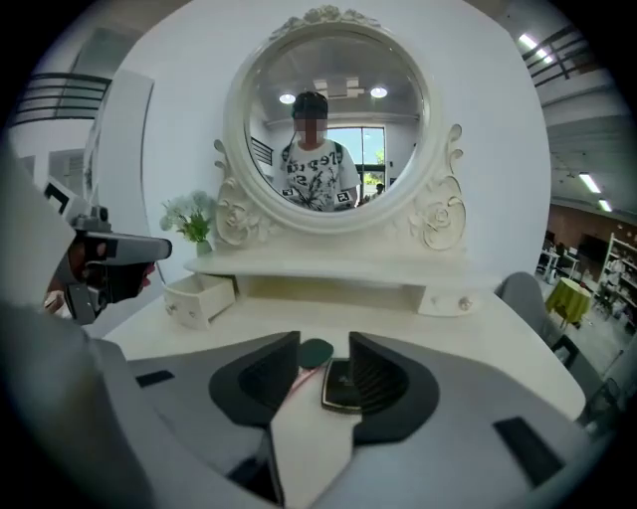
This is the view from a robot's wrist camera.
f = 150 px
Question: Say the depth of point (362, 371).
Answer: 0.08 meters.

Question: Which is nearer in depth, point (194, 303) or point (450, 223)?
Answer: Point (194, 303).

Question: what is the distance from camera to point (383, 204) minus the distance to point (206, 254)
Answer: -0.10 meters.

